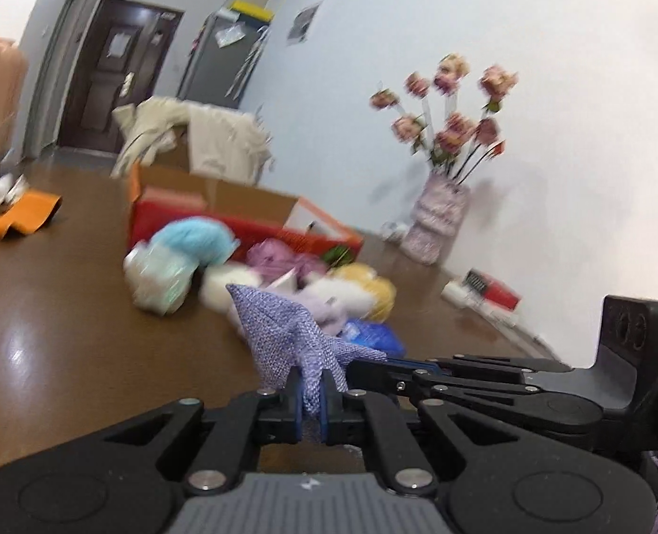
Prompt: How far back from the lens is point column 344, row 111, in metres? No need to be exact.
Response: ~1.51 metres

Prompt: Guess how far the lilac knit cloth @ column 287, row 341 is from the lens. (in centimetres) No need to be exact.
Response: ~16 centimetres

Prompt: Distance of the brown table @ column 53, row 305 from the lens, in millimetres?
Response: ~230 millimetres

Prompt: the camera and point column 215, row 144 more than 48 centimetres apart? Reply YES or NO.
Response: YES

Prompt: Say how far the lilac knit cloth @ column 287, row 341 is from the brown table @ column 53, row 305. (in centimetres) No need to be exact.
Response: ~22 centimetres

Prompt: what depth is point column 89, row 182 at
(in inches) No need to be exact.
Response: ~21 inches

